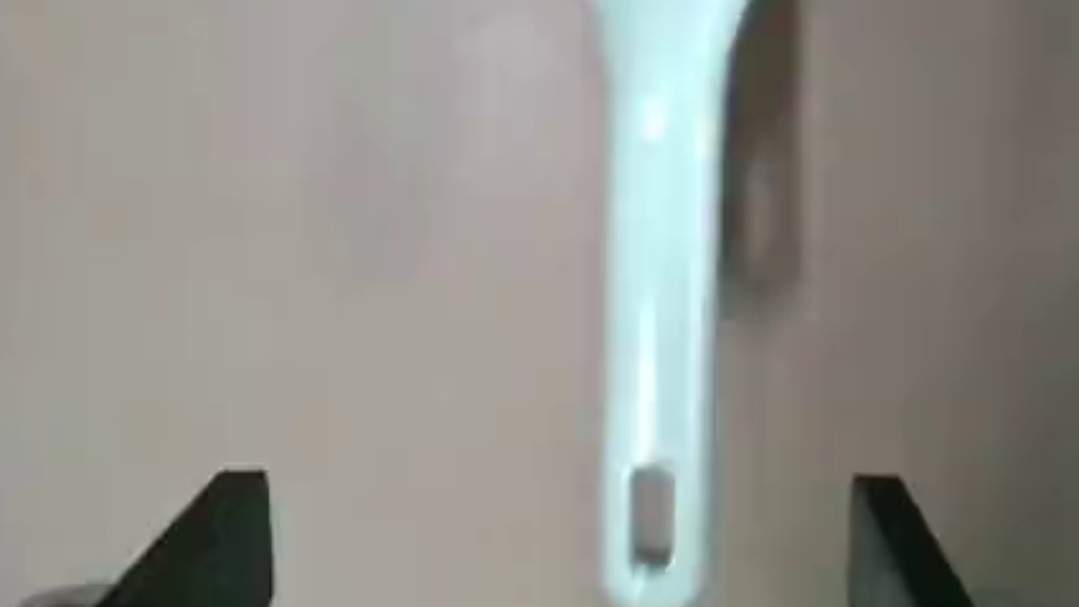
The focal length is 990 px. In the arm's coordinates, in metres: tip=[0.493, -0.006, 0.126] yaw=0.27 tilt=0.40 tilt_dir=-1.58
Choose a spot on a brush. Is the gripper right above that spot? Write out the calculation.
Brush: pixel (666, 29)
Spot straight below the gripper: (619, 261)
Error right in the picture ~ 0.009 m
Error up in the picture ~ 0.050 m
Picture right, in the arm's axes = (cos(yaw), sin(yaw)) = (cos(0.27), sin(0.27)) = (0.964, 0.267)
Picture up, in the arm's axes = (-sin(yaw), cos(yaw)) = (-0.267, 0.964)
Move = error right * picture right + error up * picture up = 0.009 * (0.964, 0.267) + 0.050 * (-0.267, 0.964) = (-0.005, 0.051) m
Target = tip + move = (0.493, -0.006) + (-0.005, 0.051) = (0.488, 0.045) m
Distance to move = sqrt((-0.005)**2 + 0.051**2) = 0.051 m
Lined up (within 0.02 m)? 0.051 >= 0.02, so no
